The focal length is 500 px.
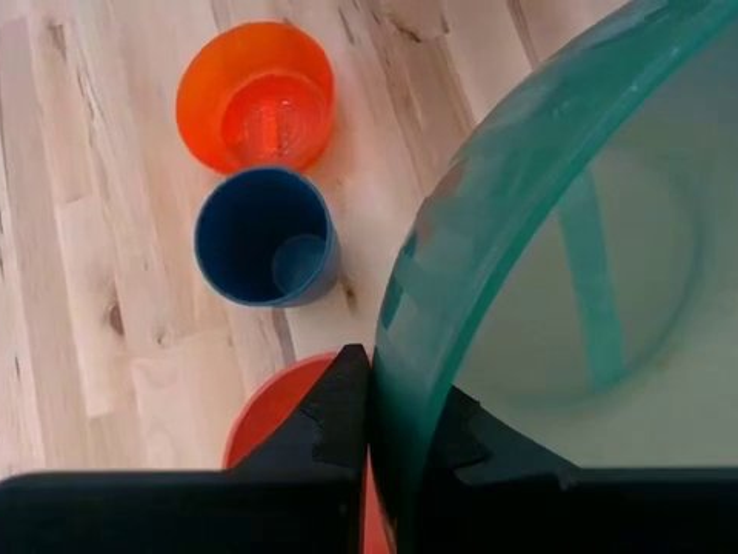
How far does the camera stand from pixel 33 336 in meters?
0.387

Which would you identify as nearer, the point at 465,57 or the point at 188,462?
the point at 188,462

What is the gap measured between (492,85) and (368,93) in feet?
0.302

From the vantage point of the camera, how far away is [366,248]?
36.7cm

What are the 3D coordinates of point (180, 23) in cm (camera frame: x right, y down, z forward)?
(-16.3, -21.8, 41.7)

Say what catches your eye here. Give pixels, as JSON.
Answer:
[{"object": "bowl", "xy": [540, 323]}]

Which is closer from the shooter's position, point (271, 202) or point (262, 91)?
point (271, 202)

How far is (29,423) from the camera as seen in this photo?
37.5 cm

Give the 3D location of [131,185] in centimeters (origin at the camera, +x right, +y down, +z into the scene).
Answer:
(-19.7, -7.6, 39.8)

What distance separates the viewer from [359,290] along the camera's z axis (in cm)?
36.3

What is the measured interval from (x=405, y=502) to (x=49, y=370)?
40.8 centimetres

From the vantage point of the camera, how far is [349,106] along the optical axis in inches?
15.21

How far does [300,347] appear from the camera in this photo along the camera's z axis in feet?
1.184

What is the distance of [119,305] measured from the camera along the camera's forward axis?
0.383m

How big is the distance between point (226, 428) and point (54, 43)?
37.9 cm

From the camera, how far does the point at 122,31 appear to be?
0.423m

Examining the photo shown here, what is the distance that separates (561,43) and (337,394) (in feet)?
1.241

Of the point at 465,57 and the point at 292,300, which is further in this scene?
the point at 465,57
